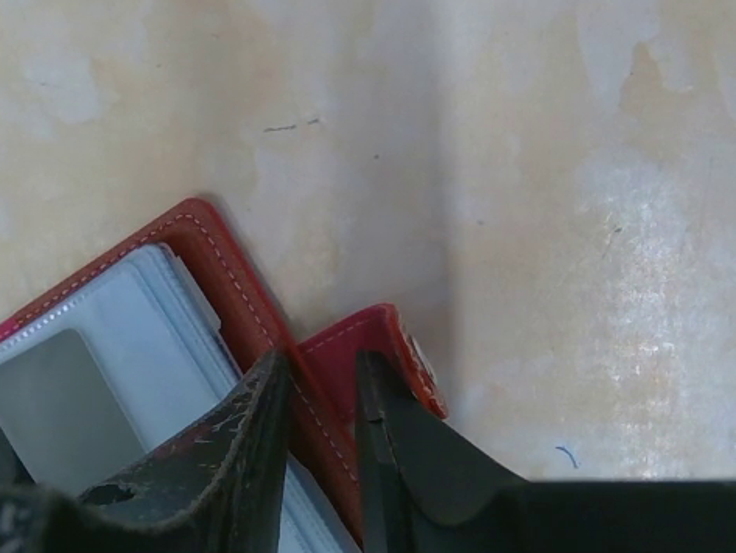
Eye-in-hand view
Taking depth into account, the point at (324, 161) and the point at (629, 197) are 0.064 m apart.
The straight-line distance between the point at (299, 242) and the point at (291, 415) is 0.040 m.
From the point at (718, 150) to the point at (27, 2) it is 0.155 m.
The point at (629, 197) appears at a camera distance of 0.140 m.
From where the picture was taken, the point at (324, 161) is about 0.148 m away.
